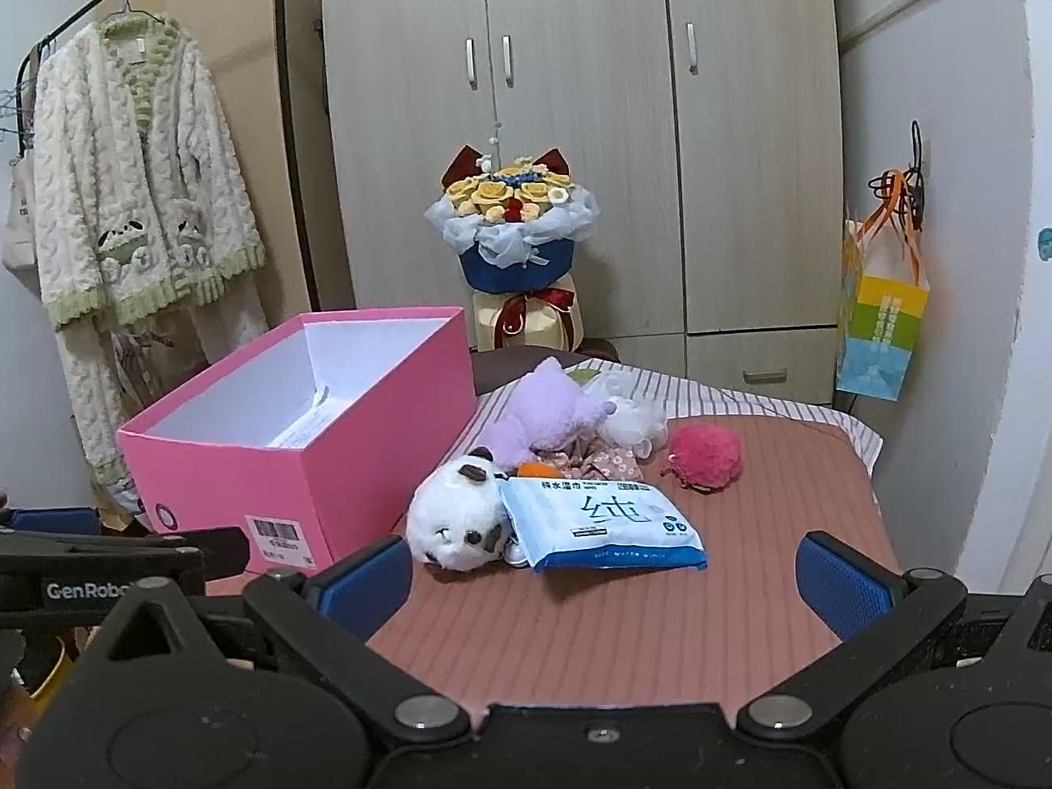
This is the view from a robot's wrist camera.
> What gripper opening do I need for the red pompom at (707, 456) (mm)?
60 mm
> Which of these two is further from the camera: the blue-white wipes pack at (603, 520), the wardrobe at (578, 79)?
the wardrobe
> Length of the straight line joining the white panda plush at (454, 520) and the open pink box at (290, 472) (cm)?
10.6 cm
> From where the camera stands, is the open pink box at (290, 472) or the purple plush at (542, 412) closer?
the open pink box
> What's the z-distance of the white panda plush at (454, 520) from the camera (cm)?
35.2 cm
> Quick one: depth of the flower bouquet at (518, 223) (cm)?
89.7 cm
